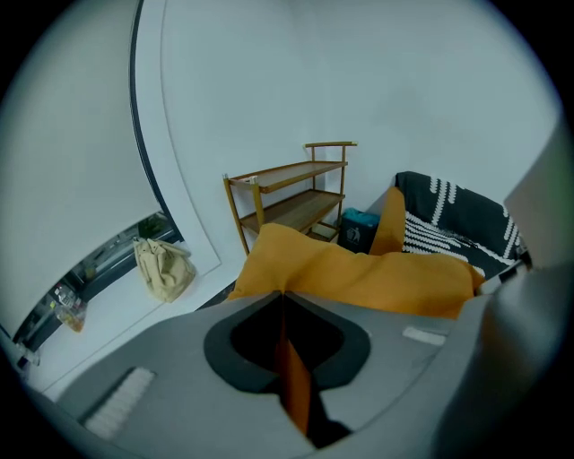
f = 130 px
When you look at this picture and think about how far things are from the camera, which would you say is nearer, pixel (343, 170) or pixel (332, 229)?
Pixel (343, 170)
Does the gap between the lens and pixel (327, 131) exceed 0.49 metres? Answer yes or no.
Yes
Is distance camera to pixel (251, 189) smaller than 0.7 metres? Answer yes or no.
Yes
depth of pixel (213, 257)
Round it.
0.65 metres
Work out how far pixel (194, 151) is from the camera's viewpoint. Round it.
0.44 metres
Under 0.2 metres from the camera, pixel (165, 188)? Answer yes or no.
No
